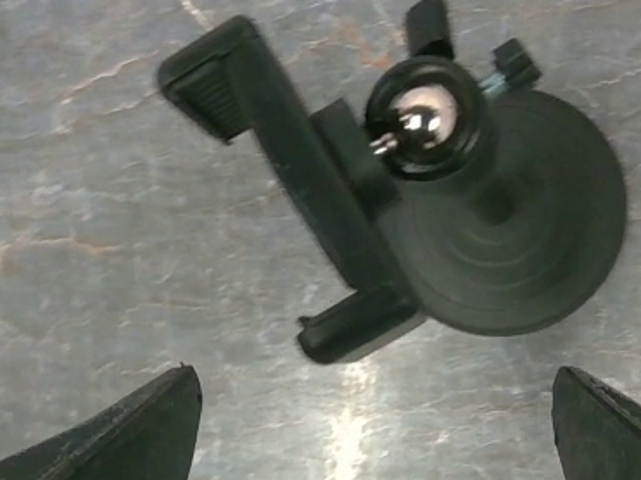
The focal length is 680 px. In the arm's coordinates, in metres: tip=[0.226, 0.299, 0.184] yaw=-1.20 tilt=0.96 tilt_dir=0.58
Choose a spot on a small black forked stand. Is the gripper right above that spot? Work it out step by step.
Small black forked stand: at (465, 209)
Spot straight below the gripper: (480, 356)
Gap right in the picture ≈ -0.002 m
Gap up in the picture ≈ 0.064 m
Picture right, in the arm's axes = (cos(yaw), sin(yaw)) = (cos(-1.20), sin(-1.20)) = (0.362, -0.932)
Picture up, in the arm's axes = (-sin(yaw), cos(yaw)) = (0.932, 0.362)
Move = gap right * picture right + gap up * picture up = -0.002 * (0.362, -0.932) + 0.064 * (0.932, 0.362) = (0.059, 0.025) m
New position = tip + move = (0.226, 0.299) + (0.059, 0.025) = (0.285, 0.324) m
Distance to move = sqrt(0.059^2 + 0.025^2) = 0.064 m
Lined up (within 0.02 m)? 0.064 >= 0.02, so no
